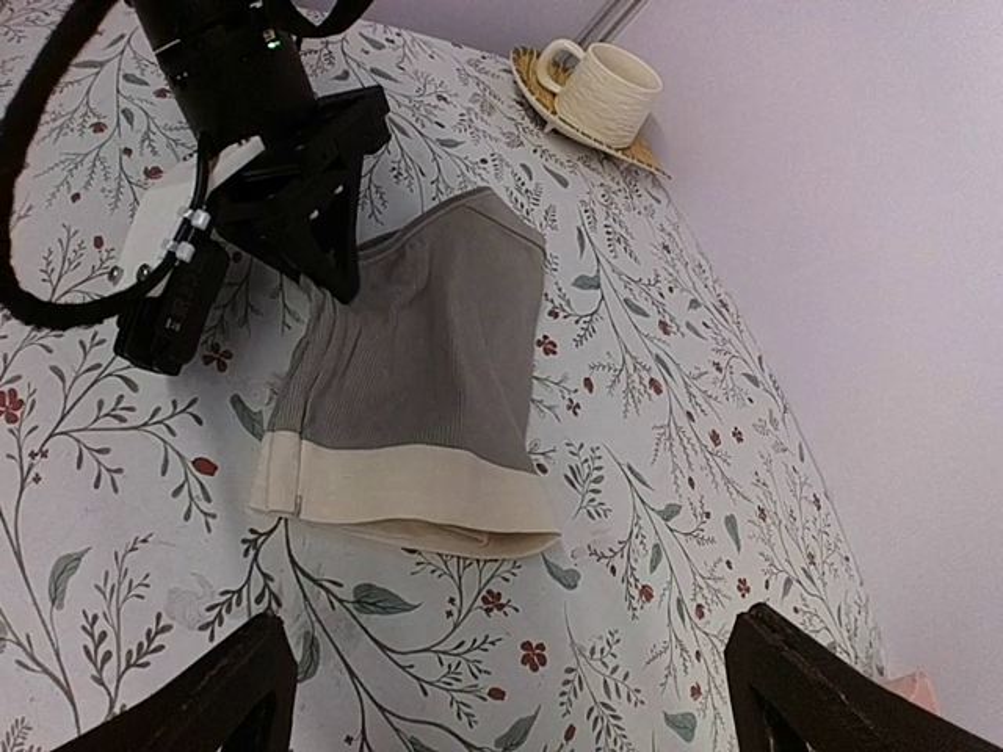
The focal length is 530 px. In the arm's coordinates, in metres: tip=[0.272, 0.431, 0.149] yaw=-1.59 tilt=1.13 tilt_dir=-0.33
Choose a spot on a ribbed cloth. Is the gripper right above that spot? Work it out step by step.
Ribbed cloth: pixel (395, 439)
Spot straight below the gripper: (330, 662)
Gap right in the picture: about 0.016 m
Gap up in the picture: about 0.102 m
Picture right, in the arm's axes = (cos(yaw), sin(yaw)) = (cos(-1.59), sin(-1.59)) = (-0.019, -1.000)
Picture up, in the arm's axes = (-sin(yaw), cos(yaw)) = (1.000, -0.019)
Move = gap right * picture right + gap up * picture up = 0.016 * (-0.019, -1.000) + 0.102 * (1.000, -0.019) = (0.102, -0.018) m
New position = tip + move = (0.272, 0.431) + (0.102, -0.018) = (0.374, 0.413) m
Distance to move = sqrt(0.102^2 + (-0.018)^2) = 0.104 m
Lined up (within 0.02 m)? 0.104 >= 0.02, so no
